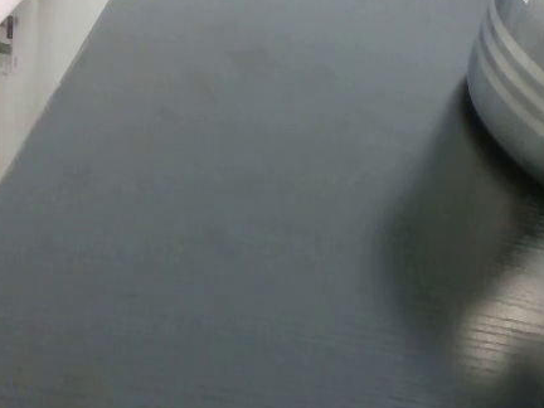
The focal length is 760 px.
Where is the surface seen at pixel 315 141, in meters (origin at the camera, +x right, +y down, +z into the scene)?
(0.019, -0.028, 0.341)

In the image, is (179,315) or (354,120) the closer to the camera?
(179,315)

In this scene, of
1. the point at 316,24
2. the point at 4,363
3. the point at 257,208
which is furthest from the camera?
the point at 316,24

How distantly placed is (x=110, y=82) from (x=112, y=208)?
78mm

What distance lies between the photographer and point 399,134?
1.195 feet

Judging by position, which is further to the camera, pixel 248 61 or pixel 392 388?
pixel 248 61

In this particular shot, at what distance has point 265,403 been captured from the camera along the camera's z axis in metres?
0.233

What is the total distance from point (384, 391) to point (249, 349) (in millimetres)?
46

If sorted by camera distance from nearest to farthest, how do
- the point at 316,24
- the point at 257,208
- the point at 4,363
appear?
the point at 4,363, the point at 257,208, the point at 316,24

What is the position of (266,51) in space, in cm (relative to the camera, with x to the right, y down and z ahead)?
(-0.3, -7.7, 38.7)

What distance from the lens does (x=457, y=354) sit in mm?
268

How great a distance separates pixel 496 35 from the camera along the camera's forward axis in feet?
1.188

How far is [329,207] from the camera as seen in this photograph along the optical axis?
31.0cm

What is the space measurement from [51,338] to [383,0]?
32.1cm

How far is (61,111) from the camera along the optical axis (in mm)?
309

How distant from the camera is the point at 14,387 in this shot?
0.710 ft

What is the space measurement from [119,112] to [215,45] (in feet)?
0.260

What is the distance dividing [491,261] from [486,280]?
0.52 inches

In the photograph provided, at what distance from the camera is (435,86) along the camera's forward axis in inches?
16.06

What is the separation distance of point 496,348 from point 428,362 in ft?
0.100

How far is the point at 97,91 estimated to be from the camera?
325 millimetres

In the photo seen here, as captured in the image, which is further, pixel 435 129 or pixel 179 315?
pixel 435 129

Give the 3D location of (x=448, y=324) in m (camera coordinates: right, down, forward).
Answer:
(0.065, 0.044, 0.279)
